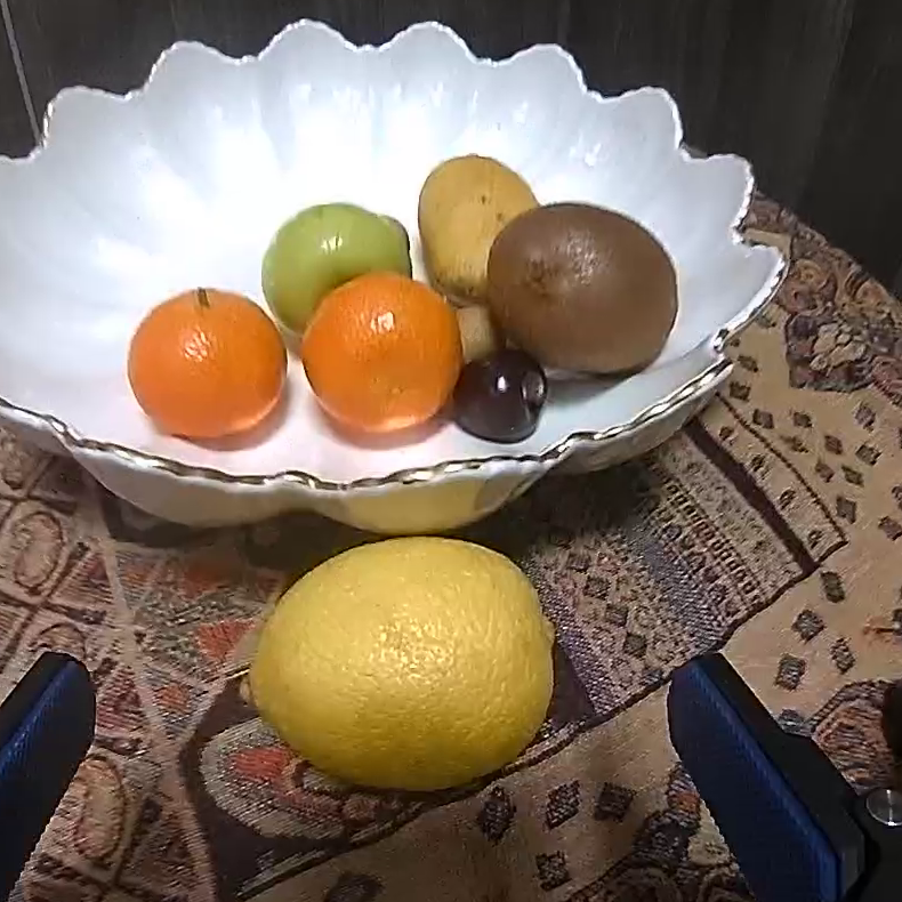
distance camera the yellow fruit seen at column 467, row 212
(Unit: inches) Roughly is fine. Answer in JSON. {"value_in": 9}
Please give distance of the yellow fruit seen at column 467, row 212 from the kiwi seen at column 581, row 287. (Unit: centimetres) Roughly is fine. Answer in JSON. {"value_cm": 7}
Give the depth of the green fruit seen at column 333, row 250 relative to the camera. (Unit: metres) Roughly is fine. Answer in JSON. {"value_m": 0.21}
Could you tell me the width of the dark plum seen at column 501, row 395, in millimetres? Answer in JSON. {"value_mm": 26}
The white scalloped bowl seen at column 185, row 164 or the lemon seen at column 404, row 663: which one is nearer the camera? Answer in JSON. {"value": "lemon"}
